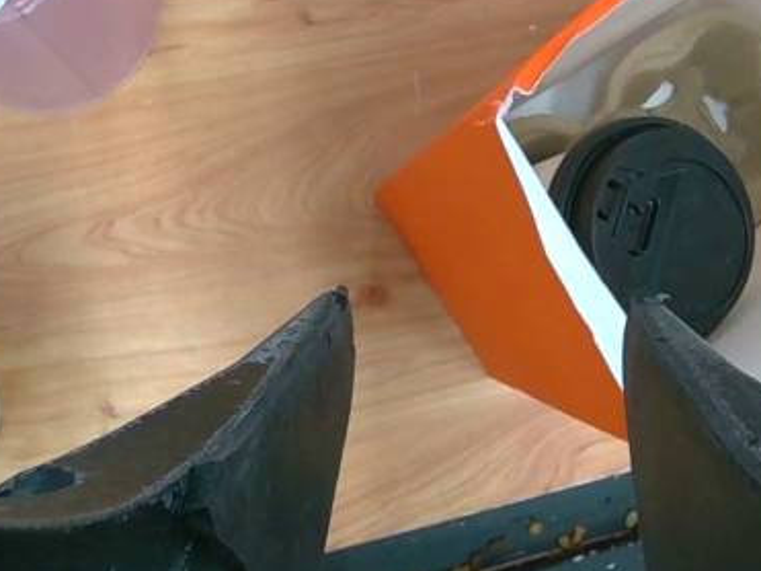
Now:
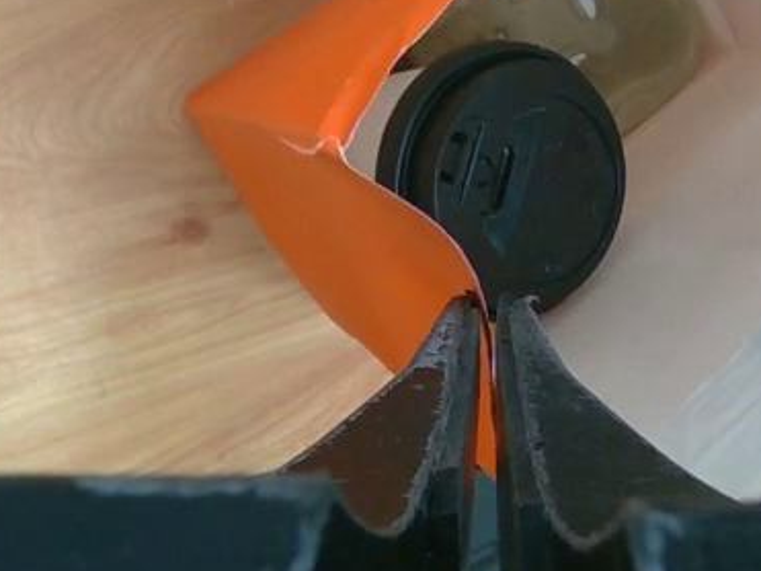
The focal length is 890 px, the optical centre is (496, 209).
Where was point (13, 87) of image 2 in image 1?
[246, 169]
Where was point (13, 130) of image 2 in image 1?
[242, 204]
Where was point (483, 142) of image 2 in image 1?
[631, 191]
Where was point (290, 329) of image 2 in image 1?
[452, 391]
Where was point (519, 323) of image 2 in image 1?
on the gripper
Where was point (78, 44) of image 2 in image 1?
[298, 138]
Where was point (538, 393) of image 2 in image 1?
on the gripper
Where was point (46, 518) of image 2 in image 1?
on the gripper
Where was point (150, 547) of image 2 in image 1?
on the gripper
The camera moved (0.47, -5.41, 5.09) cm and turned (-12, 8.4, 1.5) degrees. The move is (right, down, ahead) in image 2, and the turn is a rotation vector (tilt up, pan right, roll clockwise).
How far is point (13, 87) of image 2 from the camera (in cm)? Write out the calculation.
Same point in image 1: (246, 169)
Lens distortion: small
Corrected for the turn = (246, 169) rotated by (12, -8.4, -1.5) degrees = (83, -21)
Parallax in y = -21 - 87 = -108 px
Pixels from centre = -21 - 209 = -230 px
Depth = (focal length * move down - pixels from centre * move ahead) / parallax = (890 * (-5.41) - (-230) * 5.09) / (-108) = (-4814.9 - (-1170.7)) / (-108) = -3644.2 / (-108) = 33.7 cm
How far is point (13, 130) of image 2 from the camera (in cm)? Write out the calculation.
Same point in image 1: (242, 204)
Lens distortion: small
Corrected for the turn = (242, 204) rotated by (12, -8.4, -1.5) degrees = (83, 18)
Parallax in y = 18 - 130 = -112 px
Pixels from centre = 18 - 209 = -191 px
Depth = (focal length * move down - pixels from centre * move ahead) / parallax = (890 * (-5.41) - (-191) * 5.09) / (-112) = (-4814.9 - (-972.19)) / (-112) = -3842.71 / (-112) = 34.3 cm
